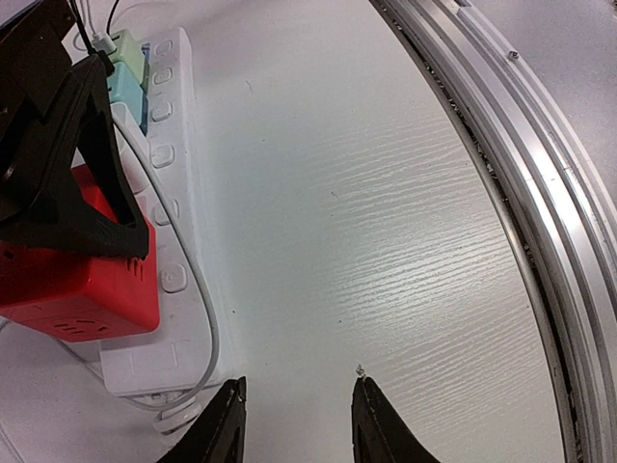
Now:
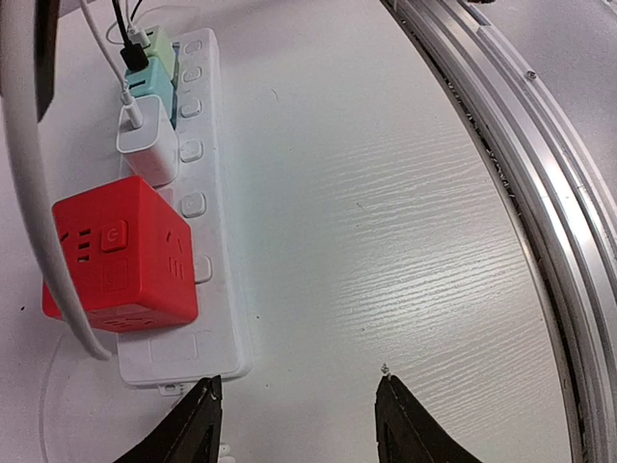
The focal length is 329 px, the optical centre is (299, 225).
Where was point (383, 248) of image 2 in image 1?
[359, 237]
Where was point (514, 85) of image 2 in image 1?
[496, 67]
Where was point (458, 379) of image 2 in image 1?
[441, 370]
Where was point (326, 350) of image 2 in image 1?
[303, 343]
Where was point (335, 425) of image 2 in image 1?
[315, 419]
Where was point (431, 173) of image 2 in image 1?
[409, 159]
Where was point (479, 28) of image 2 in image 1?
[459, 9]
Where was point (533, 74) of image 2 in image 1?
[516, 54]
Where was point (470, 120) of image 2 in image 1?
[453, 105]
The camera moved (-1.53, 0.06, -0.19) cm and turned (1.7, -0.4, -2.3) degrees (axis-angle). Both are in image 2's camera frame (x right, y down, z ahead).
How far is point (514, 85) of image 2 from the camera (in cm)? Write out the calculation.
Same point in image 1: (496, 67)
Lens distortion: too large to triangulate
Estimated depth ~ 24.7 cm
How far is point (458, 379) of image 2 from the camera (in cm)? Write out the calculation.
Same point in image 1: (441, 370)
Lens distortion: too large to triangulate
Estimated depth ~ 17.2 cm
